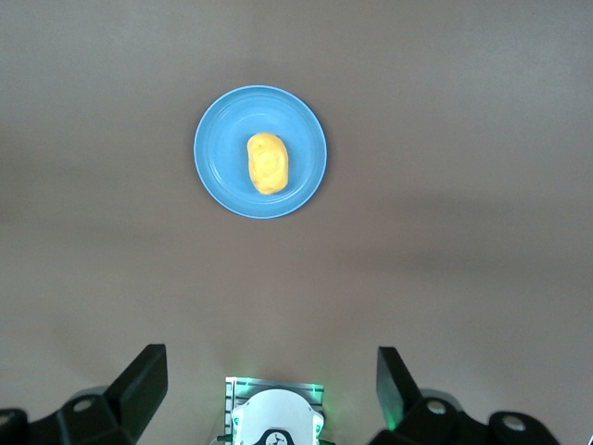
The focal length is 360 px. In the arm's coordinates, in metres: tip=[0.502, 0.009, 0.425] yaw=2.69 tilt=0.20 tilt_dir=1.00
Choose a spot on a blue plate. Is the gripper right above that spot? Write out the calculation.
Blue plate: at (250, 110)
Going straight down, the gripper lands at: (295, 178)
Gap right in the image ≈ -0.066 m
Gap up in the image ≈ 0.102 m
Image right, in the arm's axes = (cos(yaw), sin(yaw)) = (cos(2.69), sin(2.69)) = (-0.900, 0.436)
Image up, in the arm's axes = (-sin(yaw), cos(yaw)) = (-0.436, -0.900)
Move = gap right × image right + gap up × image up = -0.066 × (-0.900, 0.436) + 0.102 × (-0.436, -0.900) = (0.015, -0.121) m
New position = tip + move = (0.502, 0.009) + (0.015, -0.121) = (0.517, -0.112) m
Length of the move = √(0.015² + (-0.121)²) = 0.122 m
Lined up (within 0.02 m)? 0.122 ≥ 0.02, so no
